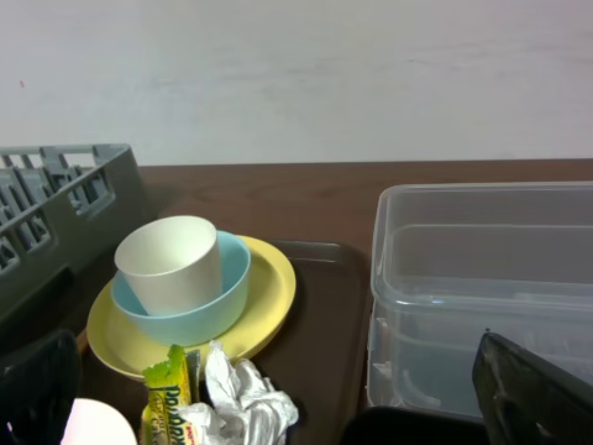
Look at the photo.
Query: If you faced the camera, which of your ears, right or left, would be farther from the light blue bowl at pixel x=189, y=328?
Result: Left
Query: In a left-right flipped copy of this image, is the white cup to the left or right of the gripper?
Result: Right
